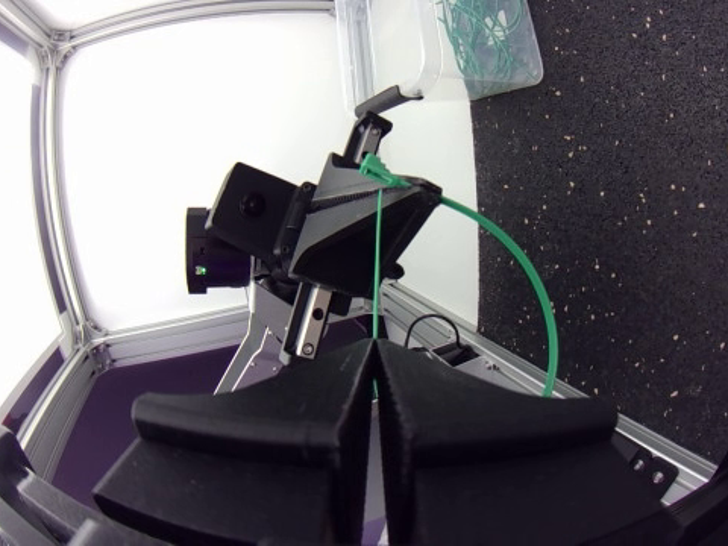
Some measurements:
[request] Camera-to-spot at <169, 273> range? Answer in a sentence.
[reply] The depth of the spot at <169, 273> is 27.2 in.
[request] What's the z-distance of the spot at <567, 241> from the camera? Answer in a sentence.
[reply] In camera coordinates, the spot at <567, 241> has a depth of 13.0 in.
[request] What is the direct line distance between the spot at <634, 155> and the spot at <517, 40>? Reply in plain English.
[reply] Straight-line distance, the spot at <634, 155> to the spot at <517, 40>: 6.6 in.
[request] Where along the depth axis is the spot at <586, 193>, counting from the camera? Answer in a sentence.
[reply] From the viewpoint of this photo, the spot at <586, 193> is 11.6 in away.
